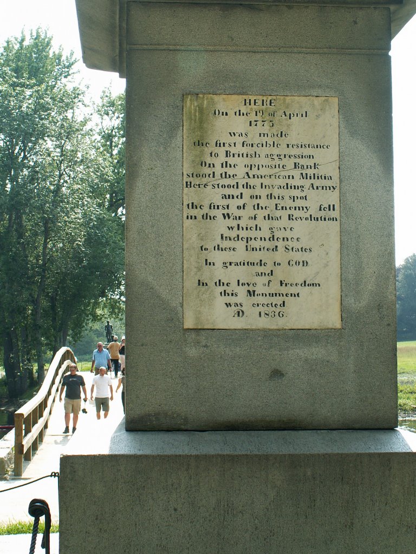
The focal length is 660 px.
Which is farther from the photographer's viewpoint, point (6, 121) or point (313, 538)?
point (6, 121)

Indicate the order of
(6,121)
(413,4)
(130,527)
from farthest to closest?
(6,121)
(413,4)
(130,527)

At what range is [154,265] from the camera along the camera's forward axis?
3.88 meters

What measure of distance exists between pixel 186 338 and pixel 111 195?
133ft

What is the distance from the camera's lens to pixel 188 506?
3.48 meters

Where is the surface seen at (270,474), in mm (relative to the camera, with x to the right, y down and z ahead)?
(332, 1058, 3533)

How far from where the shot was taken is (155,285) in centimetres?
387

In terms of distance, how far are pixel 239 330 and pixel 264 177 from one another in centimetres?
92

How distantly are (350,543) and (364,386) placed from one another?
877 mm

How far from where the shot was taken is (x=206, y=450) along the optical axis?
11.6 feet

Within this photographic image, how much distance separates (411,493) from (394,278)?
1239 mm

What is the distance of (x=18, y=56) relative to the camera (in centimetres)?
3962

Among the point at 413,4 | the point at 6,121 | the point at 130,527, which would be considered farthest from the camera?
the point at 6,121

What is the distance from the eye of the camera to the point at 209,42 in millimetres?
3998

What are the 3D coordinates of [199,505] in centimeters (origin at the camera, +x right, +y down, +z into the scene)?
(-5, 121, 349)

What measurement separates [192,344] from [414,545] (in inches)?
63.7

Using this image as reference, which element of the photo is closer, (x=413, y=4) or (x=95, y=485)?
(x=95, y=485)

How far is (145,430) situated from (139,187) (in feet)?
4.67

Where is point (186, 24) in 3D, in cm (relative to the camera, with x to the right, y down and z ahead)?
(-13, -154, 400)

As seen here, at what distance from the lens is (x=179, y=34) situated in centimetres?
400

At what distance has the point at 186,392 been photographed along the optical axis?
381 cm

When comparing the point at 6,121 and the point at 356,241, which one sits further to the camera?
the point at 6,121

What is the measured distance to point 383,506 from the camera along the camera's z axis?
3545 millimetres
